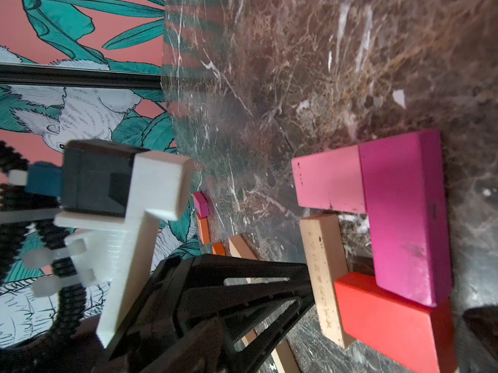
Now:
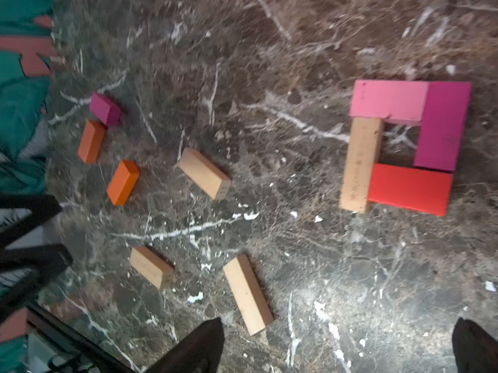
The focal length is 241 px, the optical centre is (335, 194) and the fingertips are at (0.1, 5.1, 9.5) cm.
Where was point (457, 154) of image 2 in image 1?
[428, 273]
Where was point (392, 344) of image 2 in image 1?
out of view
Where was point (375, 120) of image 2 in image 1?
[315, 222]
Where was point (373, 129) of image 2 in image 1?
[316, 234]
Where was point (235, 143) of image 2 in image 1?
[253, 229]
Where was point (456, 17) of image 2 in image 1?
out of view
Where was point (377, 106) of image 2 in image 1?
[317, 194]
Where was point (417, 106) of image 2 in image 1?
[356, 190]
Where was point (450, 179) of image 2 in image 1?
[429, 321]
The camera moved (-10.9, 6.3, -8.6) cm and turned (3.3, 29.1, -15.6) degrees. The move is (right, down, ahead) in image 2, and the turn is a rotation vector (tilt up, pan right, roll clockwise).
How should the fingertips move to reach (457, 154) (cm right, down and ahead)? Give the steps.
Same point in image 1: (428, 273)
Lens distortion: small
With the camera's turn undone = (428, 273) rotated by (-3.3, -29.1, 15.6) degrees = (277, 291)
Parallax in x = 277 - 457 = -180 px
Pixels from centre = 277 - 335 = -58 px
Depth = (focal length * move right - pixels from centre * move ahead) / parallax = (241 * (-10.9) - (-58) * (-8.6)) / (-180) = (-2626.9 - 498.8) / (-180) = -3125.7 / (-180) = 17.4 cm
Right of the camera ≈ 8.9 cm
Down from the camera ≈ -2.7 cm
Offset = (right, down, depth) - fingertips = (8.9, -2.7, 17.4) - (0.1, 5.1, 9.5) = (8.8, -7.8, 7.9) cm
Is that point where the fingertips would close? no
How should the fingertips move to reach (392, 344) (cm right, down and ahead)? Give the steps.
Same point in image 1: out of view, so can't triangulate
Depth by eye ≈ 20.7 cm
Right of the camera ≈ 4.9 cm
Down from the camera ≈ 12.1 cm
Offset = (right, down, depth) - fingertips = (4.9, 12.1, 20.7) - (0.1, 5.1, 9.5) = (4.8, 7.0, 11.2) cm
Is that point where the fingertips would close? no
